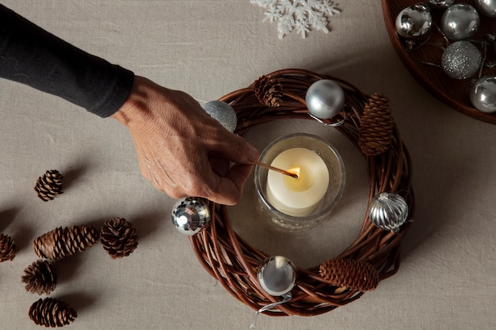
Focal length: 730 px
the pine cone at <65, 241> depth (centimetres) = 88.0
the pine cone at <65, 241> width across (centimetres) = 3.6
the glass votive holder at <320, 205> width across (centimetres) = 10.5
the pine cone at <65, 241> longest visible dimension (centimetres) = 8.0
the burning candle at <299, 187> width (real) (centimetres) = 7.0
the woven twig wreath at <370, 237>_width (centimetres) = 27.8
